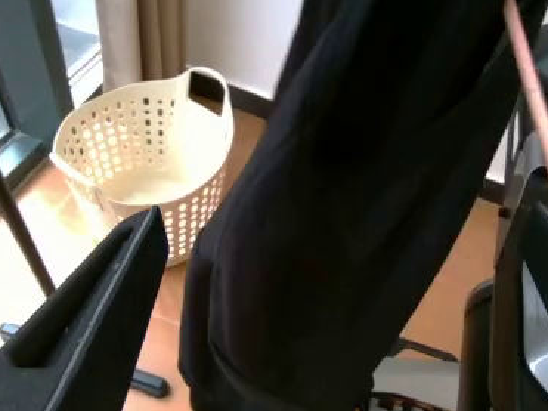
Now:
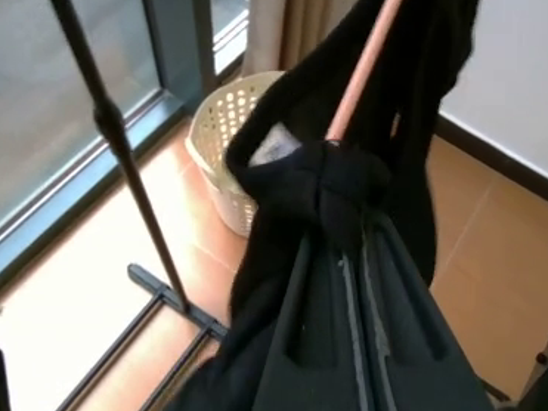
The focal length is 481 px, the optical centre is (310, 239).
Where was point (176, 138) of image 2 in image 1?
[39, 181]
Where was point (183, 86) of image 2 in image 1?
[38, 124]
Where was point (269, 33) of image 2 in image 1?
[126, 47]
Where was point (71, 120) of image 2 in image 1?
out of view
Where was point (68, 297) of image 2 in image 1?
out of view
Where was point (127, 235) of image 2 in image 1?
out of view
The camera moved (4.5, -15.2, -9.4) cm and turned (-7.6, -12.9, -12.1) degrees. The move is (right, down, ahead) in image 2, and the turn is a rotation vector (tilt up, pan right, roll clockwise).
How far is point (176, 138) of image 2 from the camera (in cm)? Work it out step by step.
Same point in image 1: (39, 181)
Lens distortion: small
With the camera's turn undone = (39, 181) rotated by (7.6, 12.9, 12.1) degrees = (184, 81)
Parallax in y = 81 − 138 = -57 px
Pixels from centre = 81 − 239 = -158 px
Depth = (focal length × move down − pixels from centre × move ahead) / parallax = (481 × (-15.2) − (-158) × (-9.4)) / (-57) = (-7311.2 − 1485.2) / (-57) = -8796.4 / (-57) = 154.3 cm
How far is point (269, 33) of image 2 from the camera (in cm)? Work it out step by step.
Same point in image 1: (126, 47)
Lens distortion: small
With the camera's turn undone = (126, 47) rotated by (7.6, 12.9, 12.1) degrees = (284, -44)
Parallax in y = -44 − 33 = -77 px
Pixels from centre = -44 − 239 = -283 px
Depth = (focal length × move down − pixels from centre × move ahead) / parallax = (481 × (-15.2) − (-283) × (-9.4)) / (-77) = (-7311.2 − 2660.2) / (-77) = -9971.4 / (-77) = 129.5 cm
